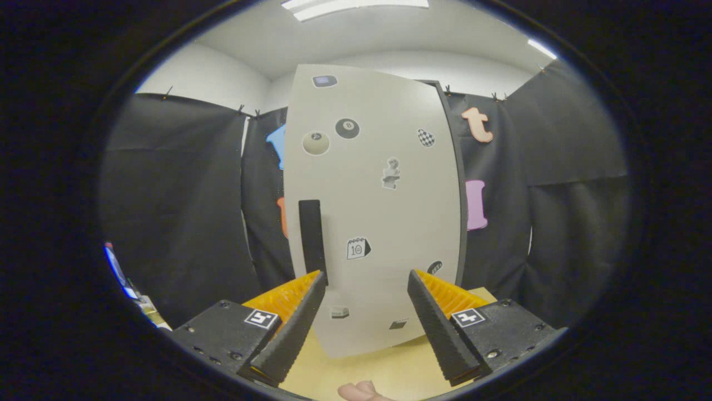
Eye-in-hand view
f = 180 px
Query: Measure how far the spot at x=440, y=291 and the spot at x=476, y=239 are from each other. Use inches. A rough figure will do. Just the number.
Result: 39
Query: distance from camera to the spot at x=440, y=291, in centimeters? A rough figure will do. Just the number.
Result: 11
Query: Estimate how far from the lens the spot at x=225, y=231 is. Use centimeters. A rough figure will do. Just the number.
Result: 81
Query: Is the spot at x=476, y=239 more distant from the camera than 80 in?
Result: No
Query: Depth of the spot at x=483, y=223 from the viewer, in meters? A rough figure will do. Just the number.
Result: 0.85
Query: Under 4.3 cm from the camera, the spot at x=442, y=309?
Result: No
